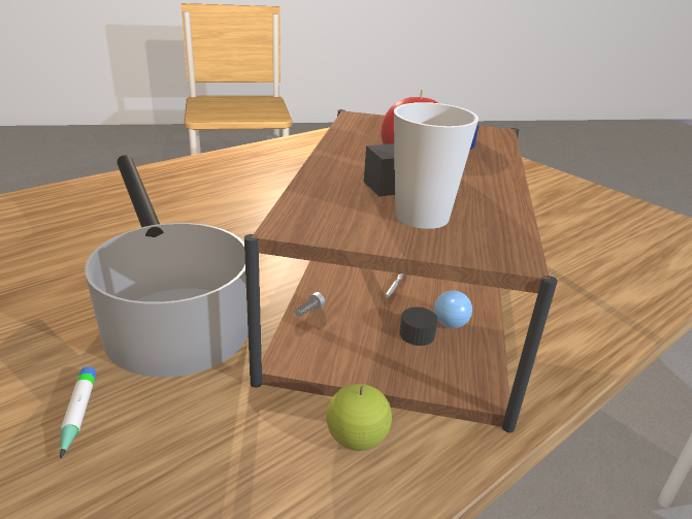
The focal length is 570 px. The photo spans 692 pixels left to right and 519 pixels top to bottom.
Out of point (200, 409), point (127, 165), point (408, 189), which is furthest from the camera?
point (127, 165)

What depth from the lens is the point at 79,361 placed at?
0.60 meters

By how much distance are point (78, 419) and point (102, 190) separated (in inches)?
21.85

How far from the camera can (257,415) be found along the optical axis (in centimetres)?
55.3

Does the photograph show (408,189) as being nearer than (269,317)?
Yes

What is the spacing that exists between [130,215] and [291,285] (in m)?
0.33

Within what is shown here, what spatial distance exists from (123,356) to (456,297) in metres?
0.36

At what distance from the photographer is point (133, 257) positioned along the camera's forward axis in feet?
2.21

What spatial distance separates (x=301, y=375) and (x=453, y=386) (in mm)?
156

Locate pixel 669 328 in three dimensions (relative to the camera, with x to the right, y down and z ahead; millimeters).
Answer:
(408, 87, 716)

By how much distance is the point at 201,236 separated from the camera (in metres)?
0.69

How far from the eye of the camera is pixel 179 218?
90.2 centimetres

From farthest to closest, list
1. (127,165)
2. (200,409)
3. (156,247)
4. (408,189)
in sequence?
(127,165) → (156,247) → (200,409) → (408,189)

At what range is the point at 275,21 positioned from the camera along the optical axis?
8.201ft

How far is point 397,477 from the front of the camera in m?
0.50

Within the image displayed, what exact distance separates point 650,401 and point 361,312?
4.573ft

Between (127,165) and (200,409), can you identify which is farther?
(127,165)

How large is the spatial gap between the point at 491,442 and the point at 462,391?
0.06 m

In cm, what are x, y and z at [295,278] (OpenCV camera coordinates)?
(-6.9, 2.5, 77.0)

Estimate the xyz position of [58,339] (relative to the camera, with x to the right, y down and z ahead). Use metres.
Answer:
(-0.321, 0.090, 0.633)

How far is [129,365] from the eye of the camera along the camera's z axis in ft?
1.94

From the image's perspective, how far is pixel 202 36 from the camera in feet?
8.14
